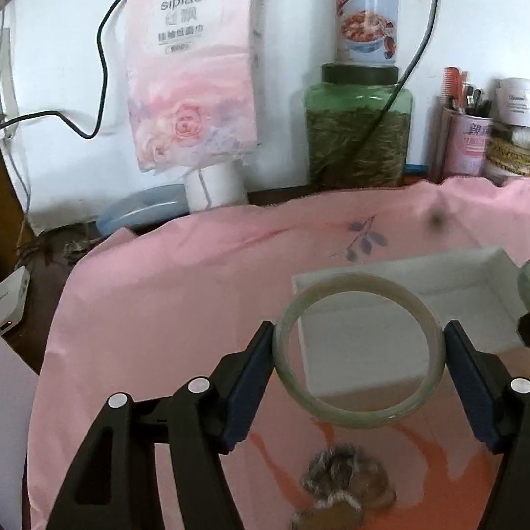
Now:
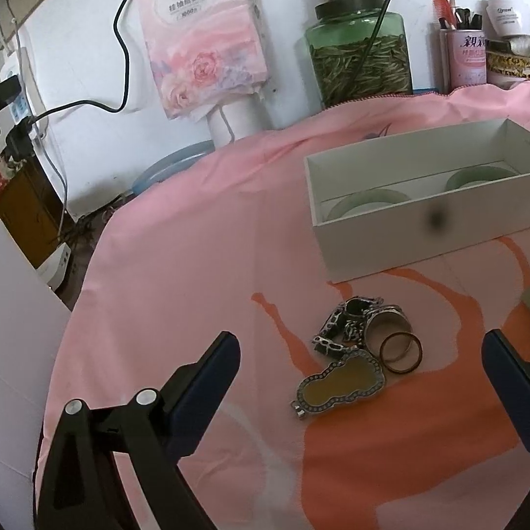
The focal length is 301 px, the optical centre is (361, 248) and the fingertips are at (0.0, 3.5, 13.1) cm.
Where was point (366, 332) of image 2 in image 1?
[350, 484]
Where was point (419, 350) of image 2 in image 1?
[393, 495]
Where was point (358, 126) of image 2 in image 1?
[344, 220]
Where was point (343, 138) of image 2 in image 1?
[326, 231]
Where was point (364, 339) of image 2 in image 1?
[348, 487]
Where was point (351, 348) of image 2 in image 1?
[337, 491]
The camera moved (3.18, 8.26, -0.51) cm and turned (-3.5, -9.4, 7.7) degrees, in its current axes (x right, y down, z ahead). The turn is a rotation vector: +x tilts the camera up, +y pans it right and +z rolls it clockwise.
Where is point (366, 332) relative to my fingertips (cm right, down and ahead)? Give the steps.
In image 1: (350, 484)
Lens distortion: too large to triangulate
Depth ≈ 14.8 cm
Right of the camera ≈ 0.3 cm
Down from the camera ≈ 4.3 cm
Offset = (right, down, depth) - fingertips = (0.3, 4.3, 14.8) - (0.0, 3.5, 13.1) = (0.3, 0.8, 1.7) cm
Between the fingers? maybe
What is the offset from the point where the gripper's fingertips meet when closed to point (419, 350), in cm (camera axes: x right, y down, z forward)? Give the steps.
In image 1: (393, 495)
Lens distortion: too large to triangulate
Depth ≈ 14.6 cm
Right of the camera ≈ 3.0 cm
Down from the camera ≈ 5.2 cm
Offset = (right, down, depth) - fingertips = (3.0, 5.2, 14.6) - (0.0, 3.5, 13.1) = (3.0, 1.7, 1.5) cm
Between the fingers? no
